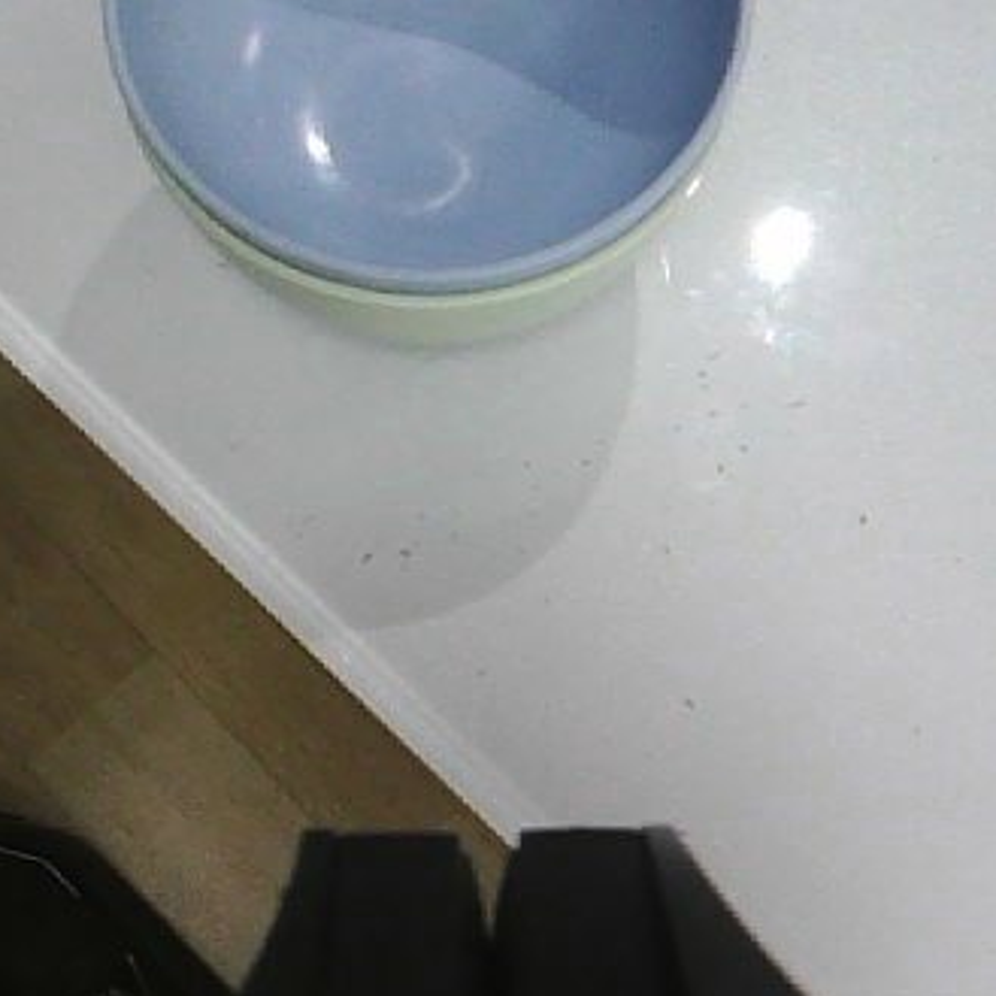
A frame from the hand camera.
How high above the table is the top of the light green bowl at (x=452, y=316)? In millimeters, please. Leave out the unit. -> 56
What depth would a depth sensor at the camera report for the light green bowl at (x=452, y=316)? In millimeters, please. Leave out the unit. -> 310
